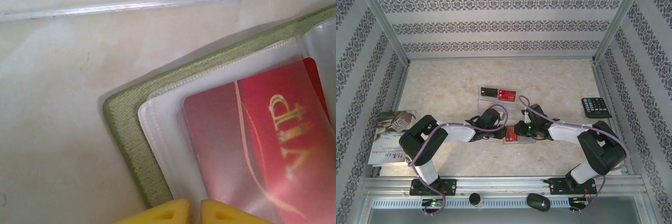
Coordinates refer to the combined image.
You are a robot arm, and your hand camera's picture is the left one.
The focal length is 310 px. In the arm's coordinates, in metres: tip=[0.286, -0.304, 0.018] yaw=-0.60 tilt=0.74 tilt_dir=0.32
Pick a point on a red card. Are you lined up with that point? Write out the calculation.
Red card: at (275, 147)
Where the gripper would land if it went straight down: (188, 212)
Offset right in the image ≈ 0.027 m
Offset up in the image ≈ 0.021 m
Image right, in the arm's axes = (cos(yaw), sin(yaw)) = (cos(-0.60), sin(-0.60)) = (0.825, -0.565)
Image up, in the arm's axes = (-sin(yaw), cos(yaw)) = (0.565, 0.825)
Move = offset right × image right + offset up × image up = 0.027 × (0.825, -0.565) + 0.021 × (0.565, 0.825) = (0.034, 0.002) m
New position = tip + move = (0.286, -0.304) + (0.034, 0.002) = (0.320, -0.302) m
Distance to move = √(0.034² + 0.002²) = 0.034 m
Lined up (within 0.02 m)? 0.034 ≥ 0.02, so no
